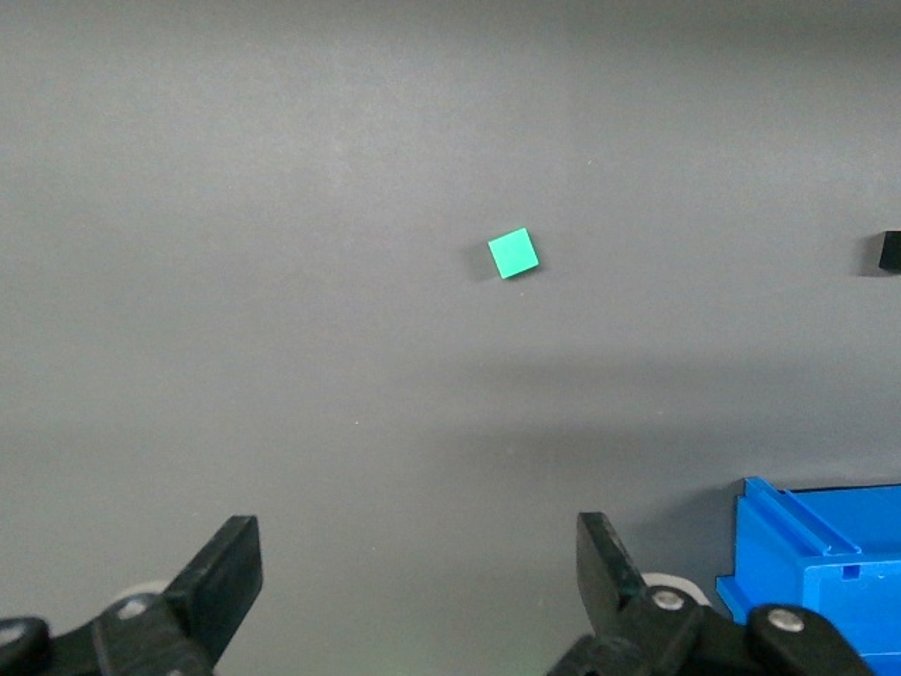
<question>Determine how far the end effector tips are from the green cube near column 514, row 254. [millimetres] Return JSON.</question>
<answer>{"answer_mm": 379}</answer>
